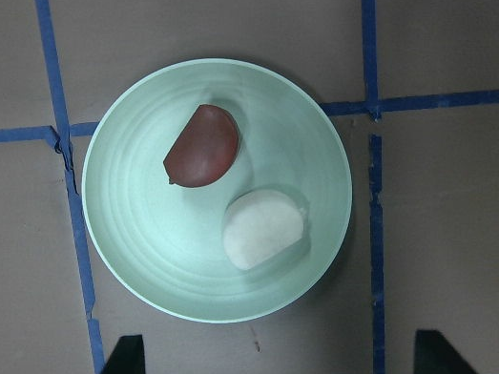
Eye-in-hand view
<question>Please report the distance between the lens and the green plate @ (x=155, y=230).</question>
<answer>Estimated at 35.4 cm.</answer>
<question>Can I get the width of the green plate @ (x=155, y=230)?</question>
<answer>About 19.9 cm, judging by the image.</answer>
